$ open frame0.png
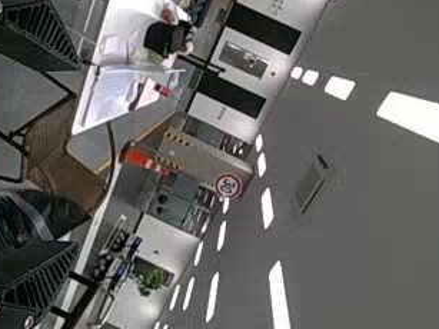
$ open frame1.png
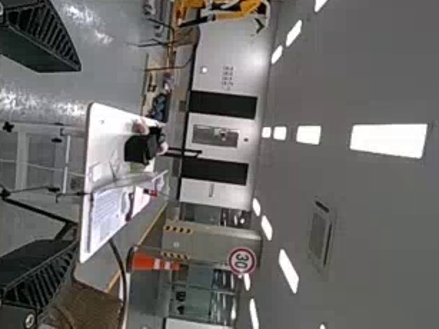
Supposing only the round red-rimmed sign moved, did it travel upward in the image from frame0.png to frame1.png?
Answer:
no
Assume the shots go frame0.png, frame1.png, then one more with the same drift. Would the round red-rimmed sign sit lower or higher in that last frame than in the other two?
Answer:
lower
